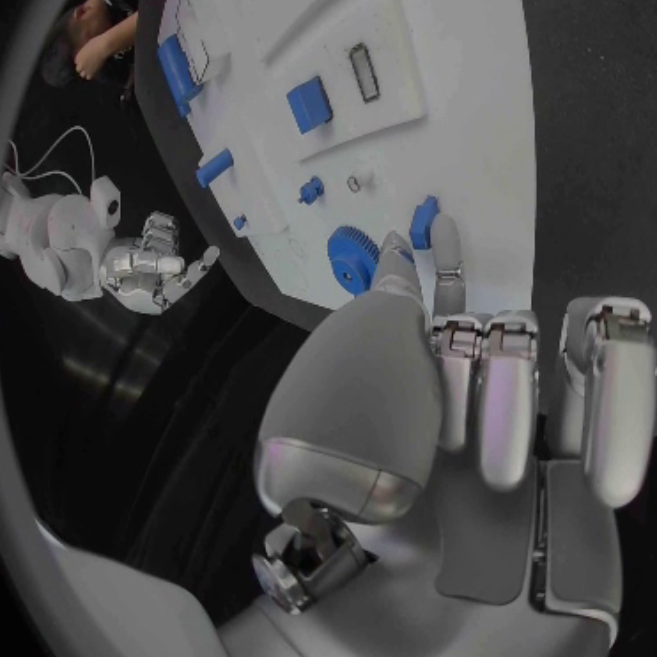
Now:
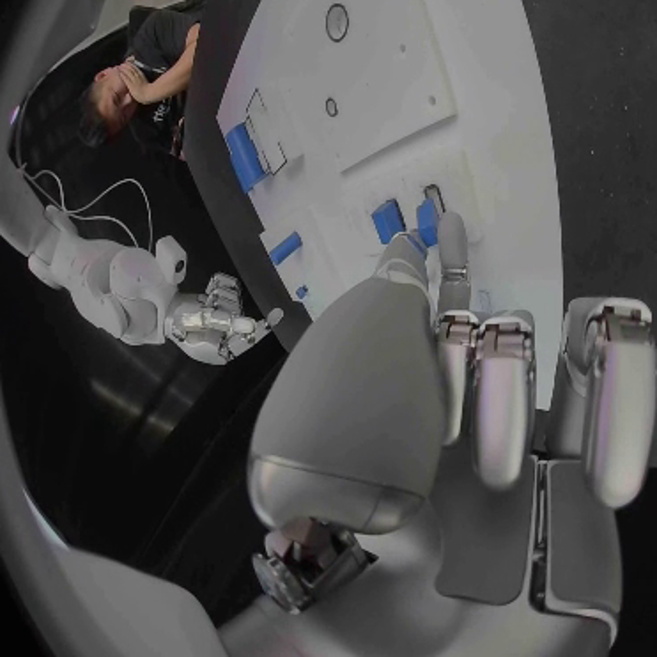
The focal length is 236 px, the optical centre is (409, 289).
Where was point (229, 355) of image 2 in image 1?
[164, 302]
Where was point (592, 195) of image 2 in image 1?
[576, 58]
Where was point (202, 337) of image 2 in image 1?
[136, 283]
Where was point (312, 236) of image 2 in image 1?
[244, 151]
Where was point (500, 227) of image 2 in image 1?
[449, 99]
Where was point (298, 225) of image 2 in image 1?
[229, 140]
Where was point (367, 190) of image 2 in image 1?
[289, 73]
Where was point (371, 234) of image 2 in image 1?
[296, 131]
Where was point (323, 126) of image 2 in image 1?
[244, 8]
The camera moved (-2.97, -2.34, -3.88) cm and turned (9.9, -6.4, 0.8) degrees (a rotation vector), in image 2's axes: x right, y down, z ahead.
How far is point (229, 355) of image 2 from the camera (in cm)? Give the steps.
Match in image 1: (164, 302)
Lens distortion: too large to triangulate
Estimated depth ≈ 28.0 cm
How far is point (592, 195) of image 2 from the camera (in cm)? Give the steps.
Match in image 1: (576, 58)
Lens distortion: too large to triangulate
Estimated depth ≈ 10.9 cm
